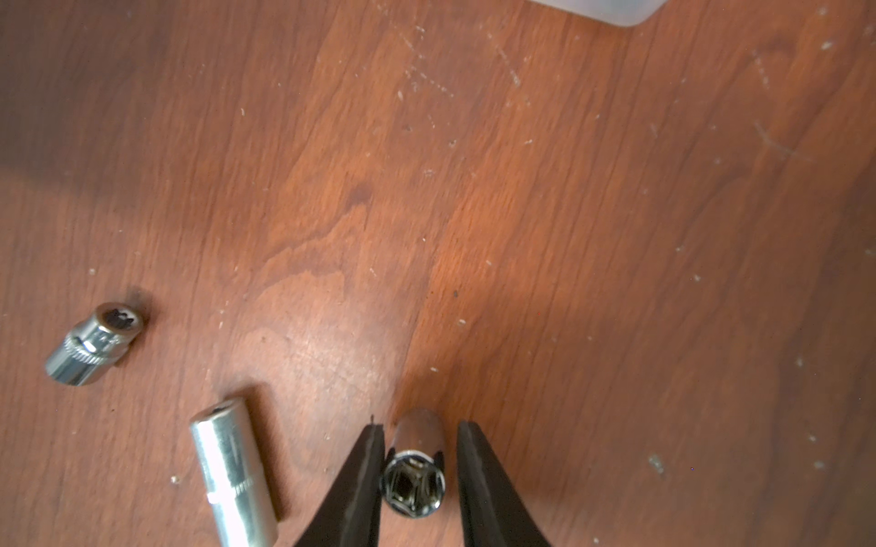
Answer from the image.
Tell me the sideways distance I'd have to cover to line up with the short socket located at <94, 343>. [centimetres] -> left: 11.5 cm
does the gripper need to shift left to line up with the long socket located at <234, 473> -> yes
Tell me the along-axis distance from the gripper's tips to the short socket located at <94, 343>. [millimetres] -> 21 mm
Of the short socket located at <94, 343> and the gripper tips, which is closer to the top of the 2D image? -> the short socket located at <94, 343>
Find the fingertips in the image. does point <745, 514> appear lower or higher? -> lower
